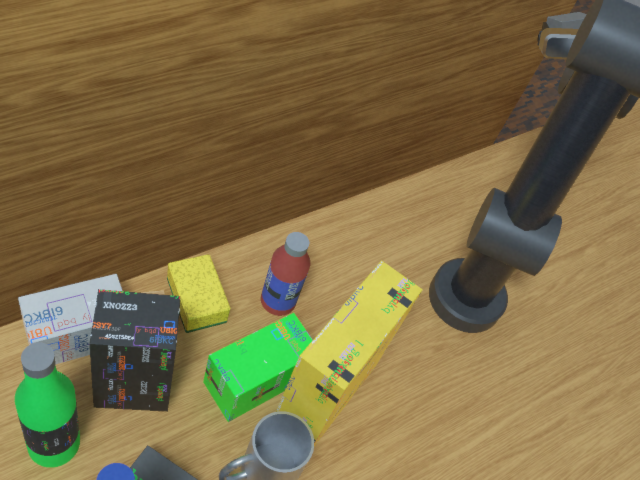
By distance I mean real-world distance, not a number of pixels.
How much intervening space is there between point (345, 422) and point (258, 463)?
182 millimetres

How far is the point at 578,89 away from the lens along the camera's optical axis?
0.870 metres

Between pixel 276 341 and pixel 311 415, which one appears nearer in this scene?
pixel 311 415

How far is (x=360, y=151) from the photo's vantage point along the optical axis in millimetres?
1853

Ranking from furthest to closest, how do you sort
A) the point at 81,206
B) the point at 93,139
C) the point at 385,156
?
the point at 385,156, the point at 81,206, the point at 93,139

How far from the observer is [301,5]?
4.352ft

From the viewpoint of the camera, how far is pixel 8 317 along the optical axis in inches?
63.14

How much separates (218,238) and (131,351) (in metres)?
0.996

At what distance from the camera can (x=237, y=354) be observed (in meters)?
0.944

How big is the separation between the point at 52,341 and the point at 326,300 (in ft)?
1.253

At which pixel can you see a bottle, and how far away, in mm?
(47, 408), 779 mm

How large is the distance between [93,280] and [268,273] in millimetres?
225

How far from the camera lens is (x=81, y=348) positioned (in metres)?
0.964

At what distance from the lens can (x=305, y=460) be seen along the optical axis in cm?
86.2

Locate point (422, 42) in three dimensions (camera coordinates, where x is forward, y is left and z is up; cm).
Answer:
(162.1, -21.6, 41.6)

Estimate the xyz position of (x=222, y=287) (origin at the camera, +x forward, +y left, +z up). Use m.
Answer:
(1.087, 0.138, -0.067)

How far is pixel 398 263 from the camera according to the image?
1.176 meters

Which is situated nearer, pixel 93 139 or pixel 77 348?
pixel 77 348
